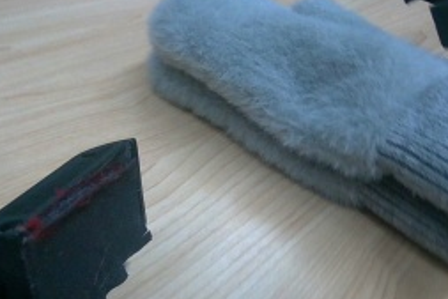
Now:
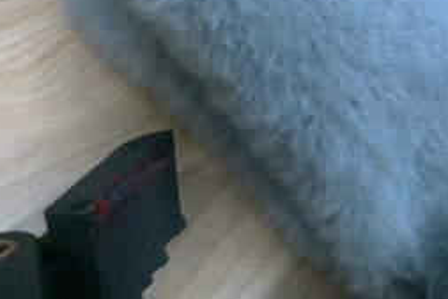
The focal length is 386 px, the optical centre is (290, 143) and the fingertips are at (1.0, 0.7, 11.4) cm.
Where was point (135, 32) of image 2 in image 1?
[180, 78]
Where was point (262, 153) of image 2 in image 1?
[256, 118]
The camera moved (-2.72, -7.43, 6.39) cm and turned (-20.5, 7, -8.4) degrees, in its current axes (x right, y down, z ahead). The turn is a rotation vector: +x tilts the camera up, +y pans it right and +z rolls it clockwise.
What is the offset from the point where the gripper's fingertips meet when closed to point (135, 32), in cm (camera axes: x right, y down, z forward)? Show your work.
In image 1: (180, 78)
Lens distortion: small
Corrected for the turn = (180, 78) rotated by (20.5, -7, 8.4) degrees = (130, -111)
Parallax in y = -111 - 32 = -143 px
Pixels from centre = -111 - 143 = -254 px
Depth = (focal length * move down - pixels from centre * move ahead) / parallax = (386 * (-7.43) - (-254) * 6.39) / (-143) = (-2867.98 - (-1623.06)) / (-143) = -1244.92 / (-143) = 8.7 cm
Right of the camera = (x - centre x) * depth / focal length = (135 - 290) * 8.7 / 386 = -3.5 cm
Down from the camera = (y - centre y) * depth / focal length = (32 - 143) * 8.7 / 386 = -2.5 cm
From the fingertips = (right, down, depth) - fingertips = (-3.5, -2.5, 8.7) - (1.0, 0.7, 11.4) = (-4.5, -3.2, -2.7) cm
Between the fingers? no
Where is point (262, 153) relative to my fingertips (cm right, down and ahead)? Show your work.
In image 1: (256, 118)
Lens distortion: small
Corrected for the turn = (256, 118) rotated by (20.5, -7, 8.4) degrees = (217, -41)
Parallax in y = -41 - 153 = -194 px
Pixels from centre = -41 - 143 = -184 px
Depth = (focal length * move down - pixels from centre * move ahead) / parallax = (386 * (-7.43) - (-184) * 6.39) / (-194) = (-2867.98 - (-1175.76)) / (-194) = -1692.22 / (-194) = 8.7 cm
Right of the camera = (x - centre x) * depth / focal length = (262 - 290) * 8.7 / 386 = -0.6 cm
Down from the camera = (y - centre y) * depth / focal length = (153 - 143) * 8.7 / 386 = 0.2 cm
From the fingertips = (right, down, depth) - fingertips = (-0.6, 0.2, 8.7) - (1.0, 0.7, 11.4) = (-1.6, -0.5, -2.7) cm
Between the fingers? maybe
